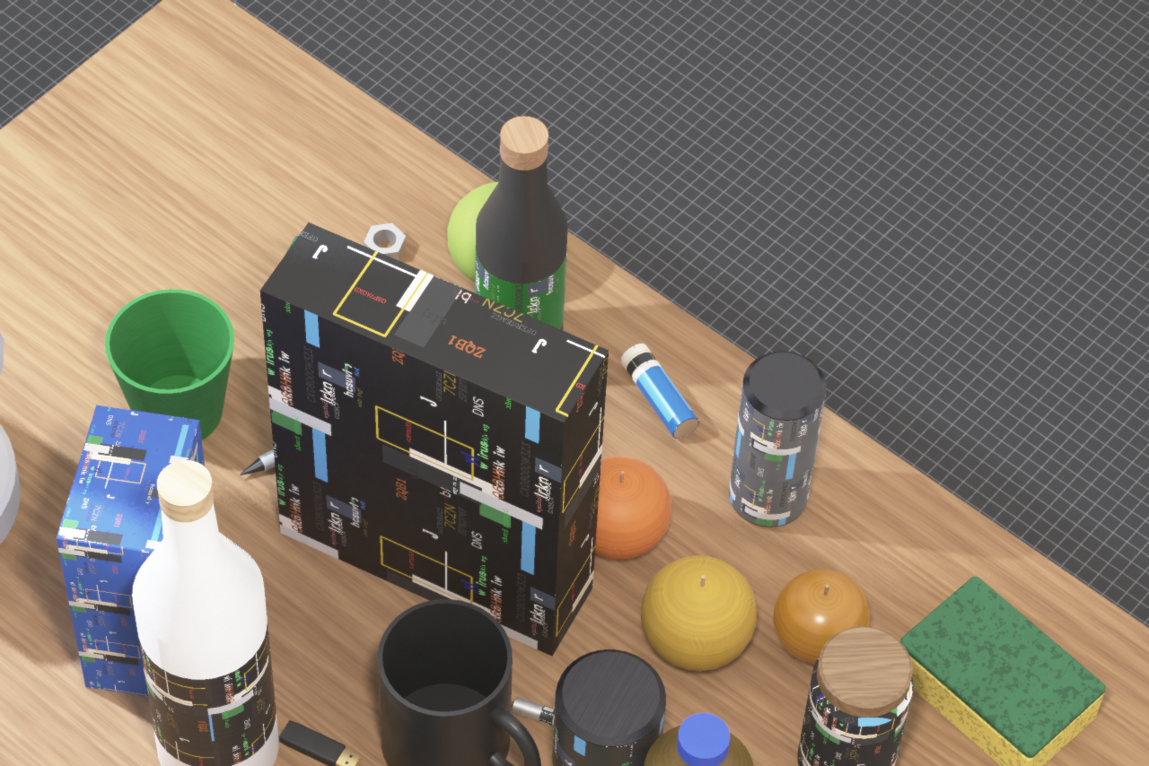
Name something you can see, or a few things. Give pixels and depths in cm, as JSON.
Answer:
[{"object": "USB stick", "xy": [317, 745], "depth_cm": 196.8}, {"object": "box", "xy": [434, 434], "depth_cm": 187.9}]

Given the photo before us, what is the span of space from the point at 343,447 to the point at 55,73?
1339mm

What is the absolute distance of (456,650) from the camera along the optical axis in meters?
1.97

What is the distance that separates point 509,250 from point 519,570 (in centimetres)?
21.4

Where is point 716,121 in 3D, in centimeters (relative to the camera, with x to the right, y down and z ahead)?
(14.3, -26.4, 316.7)

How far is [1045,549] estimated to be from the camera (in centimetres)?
288.6

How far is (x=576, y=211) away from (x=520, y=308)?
1.03 m

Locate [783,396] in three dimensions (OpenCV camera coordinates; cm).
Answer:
(13.1, 0.8, 197.9)

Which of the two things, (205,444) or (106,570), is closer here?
(106,570)

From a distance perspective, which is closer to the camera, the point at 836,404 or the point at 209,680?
the point at 209,680

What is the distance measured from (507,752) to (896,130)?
1.34 meters

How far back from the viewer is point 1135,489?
2.93m

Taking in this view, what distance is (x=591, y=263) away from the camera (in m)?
2.20

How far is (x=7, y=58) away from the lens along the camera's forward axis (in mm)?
3185

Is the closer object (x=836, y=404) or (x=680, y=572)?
(x=680, y=572)

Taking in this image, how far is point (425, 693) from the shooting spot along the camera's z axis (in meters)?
2.00

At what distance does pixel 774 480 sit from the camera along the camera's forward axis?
2031 mm

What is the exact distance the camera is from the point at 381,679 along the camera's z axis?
6.208 ft
